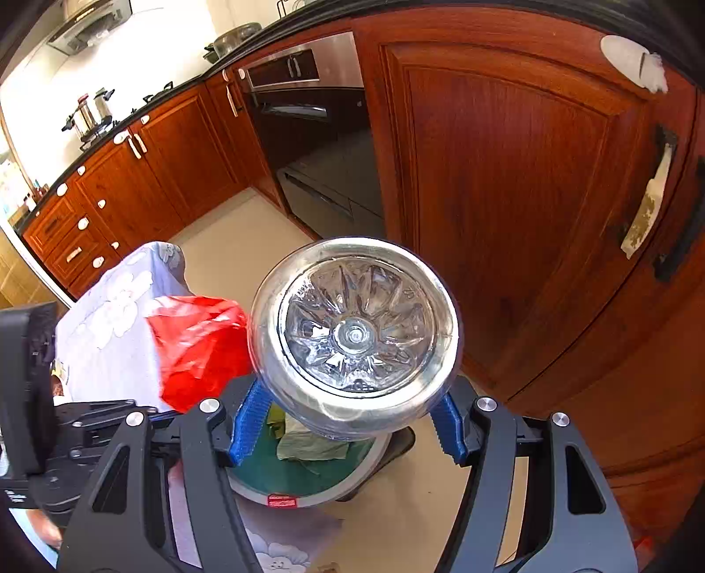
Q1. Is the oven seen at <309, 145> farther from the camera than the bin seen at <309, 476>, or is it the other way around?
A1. the oven

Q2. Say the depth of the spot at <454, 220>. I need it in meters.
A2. 0.329 meters

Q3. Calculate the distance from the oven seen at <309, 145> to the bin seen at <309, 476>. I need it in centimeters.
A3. 62.8 centimeters

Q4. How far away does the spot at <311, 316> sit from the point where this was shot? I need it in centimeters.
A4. 8.0 centimeters

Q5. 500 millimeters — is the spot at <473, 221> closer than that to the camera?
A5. yes

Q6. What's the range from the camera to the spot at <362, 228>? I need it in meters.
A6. 0.579 meters

